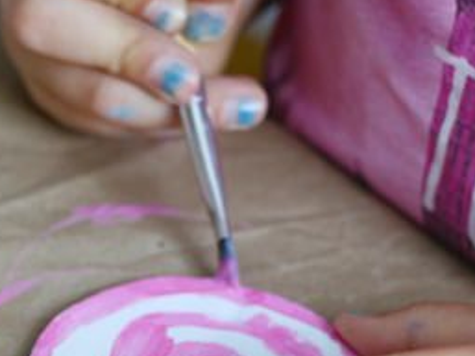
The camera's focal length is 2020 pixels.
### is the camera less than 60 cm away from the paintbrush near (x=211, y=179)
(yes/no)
Yes

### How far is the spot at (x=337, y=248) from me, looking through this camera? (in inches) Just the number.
18.9

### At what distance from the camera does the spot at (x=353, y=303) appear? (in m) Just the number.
0.462

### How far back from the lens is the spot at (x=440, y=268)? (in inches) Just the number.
18.8

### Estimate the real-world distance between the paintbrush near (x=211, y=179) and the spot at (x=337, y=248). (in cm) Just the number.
3.5

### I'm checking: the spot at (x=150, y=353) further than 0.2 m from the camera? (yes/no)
Yes

